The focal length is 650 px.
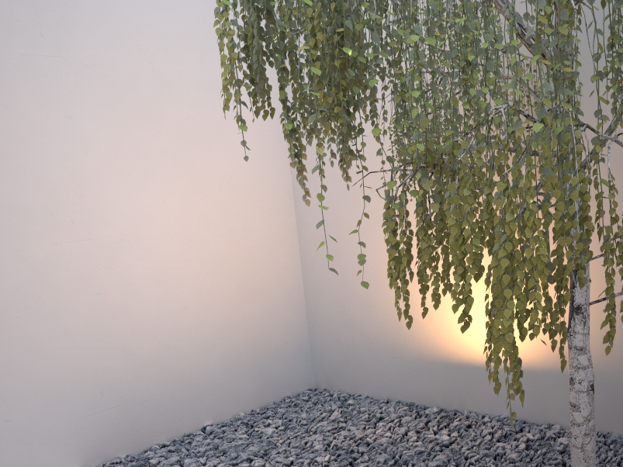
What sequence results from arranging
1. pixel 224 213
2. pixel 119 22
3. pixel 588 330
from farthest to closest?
pixel 224 213 → pixel 119 22 → pixel 588 330

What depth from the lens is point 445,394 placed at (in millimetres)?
3716

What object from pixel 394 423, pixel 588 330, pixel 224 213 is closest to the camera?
pixel 588 330

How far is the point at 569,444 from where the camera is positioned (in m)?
2.87

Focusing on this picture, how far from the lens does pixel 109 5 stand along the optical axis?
12.8 feet

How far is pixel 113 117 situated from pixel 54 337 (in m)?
1.14

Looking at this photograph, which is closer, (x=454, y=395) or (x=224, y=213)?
(x=454, y=395)

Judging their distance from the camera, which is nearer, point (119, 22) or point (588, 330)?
point (588, 330)

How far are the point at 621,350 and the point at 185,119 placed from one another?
2746 millimetres

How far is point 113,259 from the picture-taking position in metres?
3.84

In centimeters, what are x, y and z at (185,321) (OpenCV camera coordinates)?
(-69, 51, 407)

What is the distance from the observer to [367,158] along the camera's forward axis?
158 inches

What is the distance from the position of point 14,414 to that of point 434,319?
6.73 ft

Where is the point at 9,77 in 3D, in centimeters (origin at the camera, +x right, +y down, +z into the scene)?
(-132, -69, 360)

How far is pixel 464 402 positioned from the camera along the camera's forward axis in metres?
3.61

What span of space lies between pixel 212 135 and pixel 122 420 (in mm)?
1659

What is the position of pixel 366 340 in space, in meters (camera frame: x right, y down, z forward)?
(0.34, 0.68, 4.18)

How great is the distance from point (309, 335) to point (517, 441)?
188 cm

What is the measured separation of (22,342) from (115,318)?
0.42 meters

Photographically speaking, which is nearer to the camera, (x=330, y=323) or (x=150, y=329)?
(x=150, y=329)

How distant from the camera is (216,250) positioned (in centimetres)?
421

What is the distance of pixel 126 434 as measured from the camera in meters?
3.83

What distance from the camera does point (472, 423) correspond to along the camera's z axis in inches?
135
